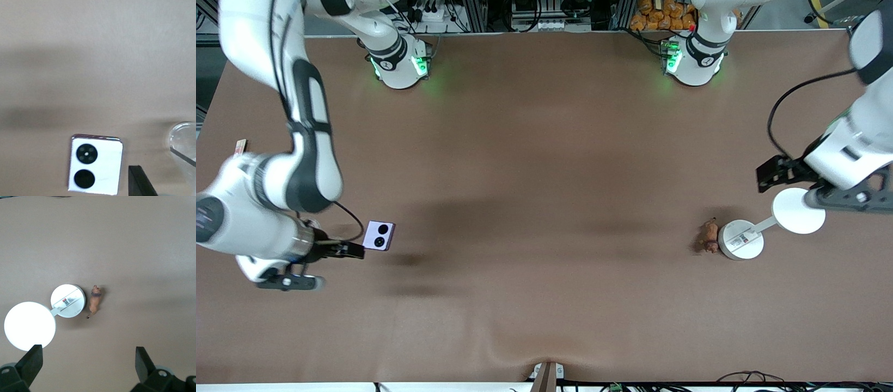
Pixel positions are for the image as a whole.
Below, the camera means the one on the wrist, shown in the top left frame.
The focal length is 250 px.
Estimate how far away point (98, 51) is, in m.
0.35
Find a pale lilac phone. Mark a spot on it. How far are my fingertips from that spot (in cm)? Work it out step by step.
Where the fingertips would meet: pixel (55, 170), depth ≈ 16.4 cm
Pale lilac phone: pixel (96, 164), depth ≈ 36.9 cm
Ahead = object depth - fingertip depth = 36.9 - 16.4 = 20.5 cm
Right of the fingertips ≈ 4.7 cm
Down from the fingertips ≈ 6.5 cm
Distance = sqrt(ahead^2 + right^2 + down^2) = sqrt(20.5^2 + 4.7^2 + 6.5^2) = 22.0 cm
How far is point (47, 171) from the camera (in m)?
0.38
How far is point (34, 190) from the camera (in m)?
0.38
